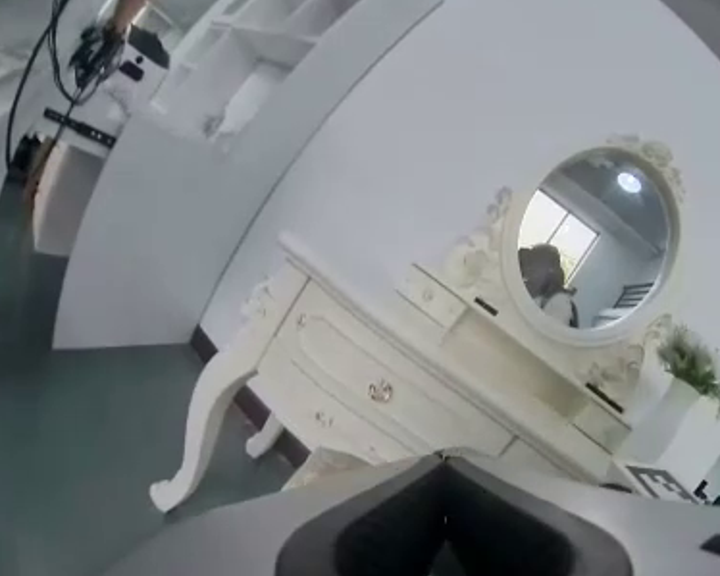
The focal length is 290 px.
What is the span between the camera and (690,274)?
1.748 ft

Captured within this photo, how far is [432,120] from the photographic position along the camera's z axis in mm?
960

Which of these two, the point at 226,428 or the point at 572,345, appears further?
the point at 226,428

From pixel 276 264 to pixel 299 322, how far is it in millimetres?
732

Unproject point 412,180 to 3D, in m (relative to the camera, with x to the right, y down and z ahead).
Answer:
(0.167, -0.371, 0.961)

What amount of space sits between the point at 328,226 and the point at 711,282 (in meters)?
1.321

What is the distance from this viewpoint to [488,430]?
357mm

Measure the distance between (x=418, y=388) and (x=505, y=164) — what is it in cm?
80.1

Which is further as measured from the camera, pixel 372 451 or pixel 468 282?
pixel 468 282

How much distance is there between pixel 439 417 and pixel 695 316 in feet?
2.896

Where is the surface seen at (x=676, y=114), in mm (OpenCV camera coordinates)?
(1085, -700, 582)

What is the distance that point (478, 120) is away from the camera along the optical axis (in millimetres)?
891

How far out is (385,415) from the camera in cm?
40.5

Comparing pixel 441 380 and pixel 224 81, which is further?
pixel 224 81

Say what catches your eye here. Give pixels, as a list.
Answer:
- oval mirror (599,237)

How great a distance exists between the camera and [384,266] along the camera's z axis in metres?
0.971

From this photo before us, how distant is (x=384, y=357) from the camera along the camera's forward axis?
41.2 cm

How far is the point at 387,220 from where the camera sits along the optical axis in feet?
3.227
